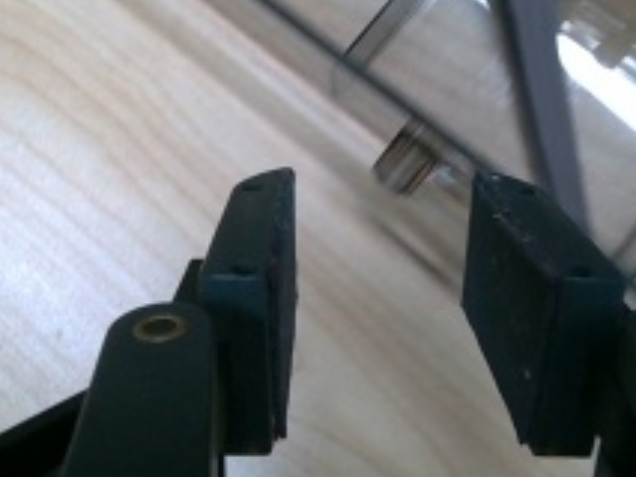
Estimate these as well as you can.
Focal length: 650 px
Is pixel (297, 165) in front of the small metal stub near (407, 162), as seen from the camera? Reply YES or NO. NO
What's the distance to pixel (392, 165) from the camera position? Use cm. I'd say 12.8 cm.
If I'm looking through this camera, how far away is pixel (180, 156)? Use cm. Roughly 15.0 cm from the viewpoint.
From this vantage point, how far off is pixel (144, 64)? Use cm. The depth is 15.3 cm.
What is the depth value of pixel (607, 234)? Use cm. It's about 14.2 cm away.
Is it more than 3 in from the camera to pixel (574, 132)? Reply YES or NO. YES
